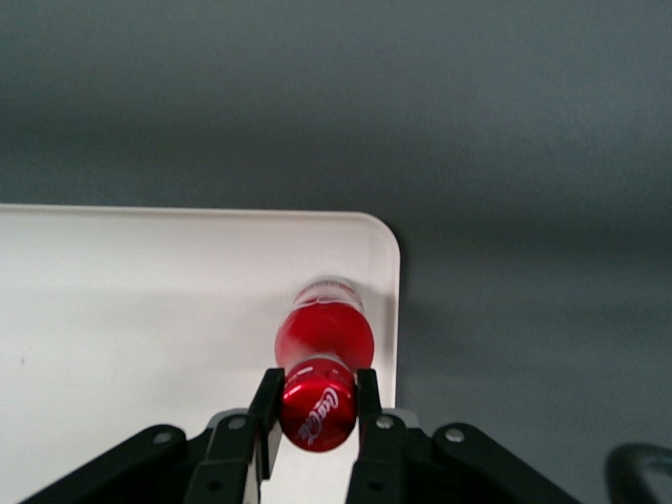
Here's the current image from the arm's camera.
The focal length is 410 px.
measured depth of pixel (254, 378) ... 0.318 m
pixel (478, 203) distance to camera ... 0.312 m
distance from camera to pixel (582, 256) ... 0.310 m
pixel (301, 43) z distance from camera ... 0.315 m
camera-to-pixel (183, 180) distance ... 0.319 m
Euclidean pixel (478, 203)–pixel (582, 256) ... 0.090 m
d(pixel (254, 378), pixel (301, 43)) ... 0.266 m
